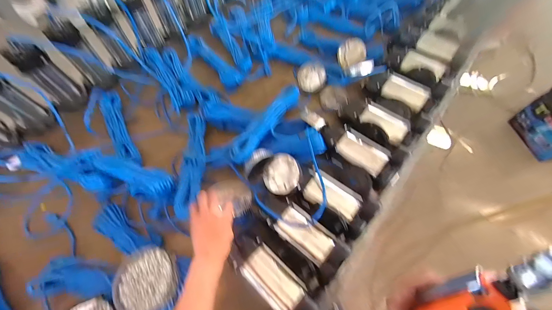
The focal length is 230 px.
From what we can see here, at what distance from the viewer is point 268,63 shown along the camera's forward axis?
36.77 inches

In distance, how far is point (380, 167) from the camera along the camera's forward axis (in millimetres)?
642

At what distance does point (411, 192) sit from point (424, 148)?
0.362 meters

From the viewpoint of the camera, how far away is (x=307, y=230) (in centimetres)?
57.6

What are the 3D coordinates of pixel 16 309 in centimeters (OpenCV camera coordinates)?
(-63.7, 38.0, 57.4)

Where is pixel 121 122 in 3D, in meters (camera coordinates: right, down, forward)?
(-0.543, -0.116, 0.822)

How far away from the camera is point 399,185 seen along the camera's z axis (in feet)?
4.948

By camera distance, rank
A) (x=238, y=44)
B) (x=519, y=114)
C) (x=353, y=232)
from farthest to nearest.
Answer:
(x=519, y=114), (x=238, y=44), (x=353, y=232)

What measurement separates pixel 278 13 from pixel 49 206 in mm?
1152

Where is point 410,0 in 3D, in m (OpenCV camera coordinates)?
(0.640, -0.731, 1.107)

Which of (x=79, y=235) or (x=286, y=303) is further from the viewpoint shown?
(x=79, y=235)

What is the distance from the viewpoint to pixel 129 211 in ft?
2.232

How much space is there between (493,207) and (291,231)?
6.257 feet

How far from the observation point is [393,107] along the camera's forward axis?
80.6 centimetres

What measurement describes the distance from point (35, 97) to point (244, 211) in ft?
2.733

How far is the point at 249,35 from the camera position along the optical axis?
39.94 inches

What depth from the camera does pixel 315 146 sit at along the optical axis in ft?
2.279

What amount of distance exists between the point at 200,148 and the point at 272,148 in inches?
8.82

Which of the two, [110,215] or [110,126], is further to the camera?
[110,126]

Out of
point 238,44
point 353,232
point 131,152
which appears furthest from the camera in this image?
point 238,44

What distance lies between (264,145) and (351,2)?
2.911ft

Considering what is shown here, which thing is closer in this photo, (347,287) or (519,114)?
(347,287)

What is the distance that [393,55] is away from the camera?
34.84 inches
